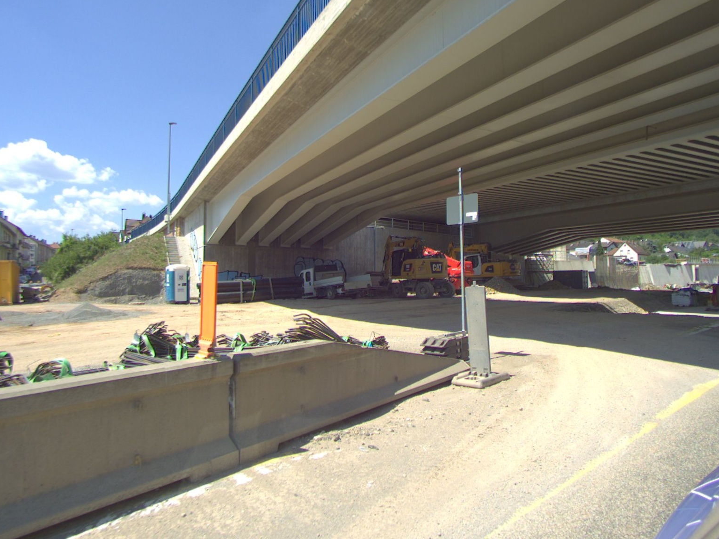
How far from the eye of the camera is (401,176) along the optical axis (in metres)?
21.0

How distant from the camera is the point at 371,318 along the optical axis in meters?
16.9

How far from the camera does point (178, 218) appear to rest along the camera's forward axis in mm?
38005

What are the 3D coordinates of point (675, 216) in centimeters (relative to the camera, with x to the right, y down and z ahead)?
(2403, -392, 3686)

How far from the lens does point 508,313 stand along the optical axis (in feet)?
56.3

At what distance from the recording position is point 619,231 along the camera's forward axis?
157ft

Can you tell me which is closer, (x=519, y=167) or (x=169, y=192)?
(x=519, y=167)

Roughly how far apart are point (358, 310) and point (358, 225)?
12027 mm

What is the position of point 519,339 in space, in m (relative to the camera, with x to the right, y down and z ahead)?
(3.29, 1.38, 9.83)

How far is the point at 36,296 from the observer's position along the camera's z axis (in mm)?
29073

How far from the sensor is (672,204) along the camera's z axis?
35211mm

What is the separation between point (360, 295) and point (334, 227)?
22.8ft

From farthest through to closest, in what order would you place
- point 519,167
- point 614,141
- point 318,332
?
point 519,167 → point 614,141 → point 318,332

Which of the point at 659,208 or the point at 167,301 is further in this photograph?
the point at 659,208

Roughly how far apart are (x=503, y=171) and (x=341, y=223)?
12.9 meters

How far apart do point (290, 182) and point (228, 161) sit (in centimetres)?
320

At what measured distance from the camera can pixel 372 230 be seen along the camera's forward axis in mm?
41016

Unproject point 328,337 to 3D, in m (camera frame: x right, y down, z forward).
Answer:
(-0.78, 1.62, 11.48)

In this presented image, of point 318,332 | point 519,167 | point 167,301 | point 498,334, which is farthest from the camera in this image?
point 167,301

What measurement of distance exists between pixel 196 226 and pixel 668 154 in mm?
28727

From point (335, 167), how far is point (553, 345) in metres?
11.4

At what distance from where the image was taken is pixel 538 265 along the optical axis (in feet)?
189

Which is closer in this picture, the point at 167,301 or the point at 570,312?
the point at 570,312
